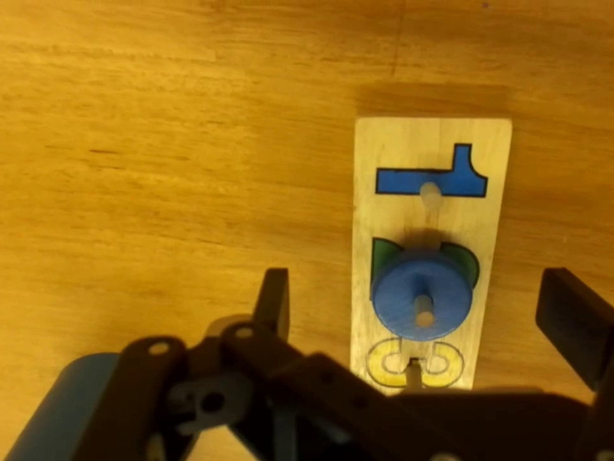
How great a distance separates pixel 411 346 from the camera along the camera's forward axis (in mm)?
190

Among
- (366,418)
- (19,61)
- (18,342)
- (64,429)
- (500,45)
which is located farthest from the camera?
(18,342)

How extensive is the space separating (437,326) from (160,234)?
0.119 meters

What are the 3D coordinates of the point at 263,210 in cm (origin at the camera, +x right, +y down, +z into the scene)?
(-1.8, -0.8, 19.2)

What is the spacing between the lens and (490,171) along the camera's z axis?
160mm

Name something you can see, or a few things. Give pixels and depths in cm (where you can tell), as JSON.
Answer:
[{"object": "wooden stand", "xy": [428, 134], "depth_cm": 15.9}, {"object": "blue ring", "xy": [396, 289]}]

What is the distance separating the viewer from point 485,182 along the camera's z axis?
0.162 m

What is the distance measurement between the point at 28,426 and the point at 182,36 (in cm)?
17.8

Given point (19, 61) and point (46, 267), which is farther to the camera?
point (46, 267)

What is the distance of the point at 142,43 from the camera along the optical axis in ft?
0.562

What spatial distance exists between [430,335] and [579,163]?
83mm

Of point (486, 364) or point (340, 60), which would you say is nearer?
point (340, 60)

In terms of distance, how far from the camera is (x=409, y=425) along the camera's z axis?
2.93 inches

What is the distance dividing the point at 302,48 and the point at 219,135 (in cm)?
4.5

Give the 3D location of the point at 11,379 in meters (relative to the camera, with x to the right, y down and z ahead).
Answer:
(-0.152, 0.077, 0.250)

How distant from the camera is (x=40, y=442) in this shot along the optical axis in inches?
7.85

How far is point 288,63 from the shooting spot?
167 millimetres

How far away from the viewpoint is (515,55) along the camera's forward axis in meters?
0.155
